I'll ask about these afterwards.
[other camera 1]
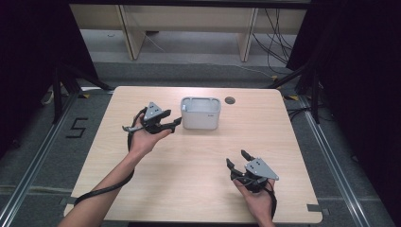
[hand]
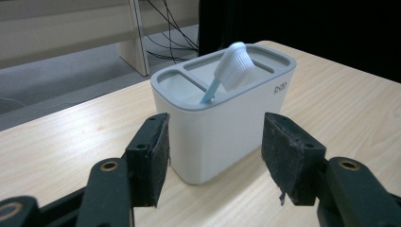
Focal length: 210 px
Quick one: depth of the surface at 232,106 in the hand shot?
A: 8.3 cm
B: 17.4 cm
B: 17.4 cm
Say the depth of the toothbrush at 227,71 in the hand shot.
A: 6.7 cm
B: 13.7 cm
B: 13.7 cm
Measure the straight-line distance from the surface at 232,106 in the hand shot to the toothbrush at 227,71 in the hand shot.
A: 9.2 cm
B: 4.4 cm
B: 4.4 cm
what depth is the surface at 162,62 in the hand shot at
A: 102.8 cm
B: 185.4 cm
B: 185.4 cm
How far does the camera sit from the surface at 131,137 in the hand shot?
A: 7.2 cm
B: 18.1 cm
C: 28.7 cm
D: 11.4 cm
C: 28.7 cm
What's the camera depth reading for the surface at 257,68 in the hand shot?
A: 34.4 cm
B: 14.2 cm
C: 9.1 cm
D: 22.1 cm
D: 22.1 cm
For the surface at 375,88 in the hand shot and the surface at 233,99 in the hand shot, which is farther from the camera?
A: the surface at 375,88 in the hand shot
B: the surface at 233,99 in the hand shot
A: the surface at 375,88 in the hand shot
